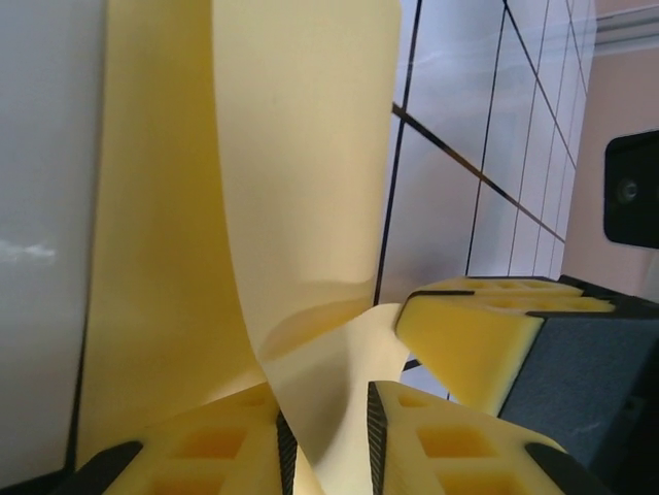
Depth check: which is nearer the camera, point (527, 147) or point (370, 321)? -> point (370, 321)
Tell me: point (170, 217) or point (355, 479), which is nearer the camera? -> point (170, 217)
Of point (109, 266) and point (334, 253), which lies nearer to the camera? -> point (109, 266)
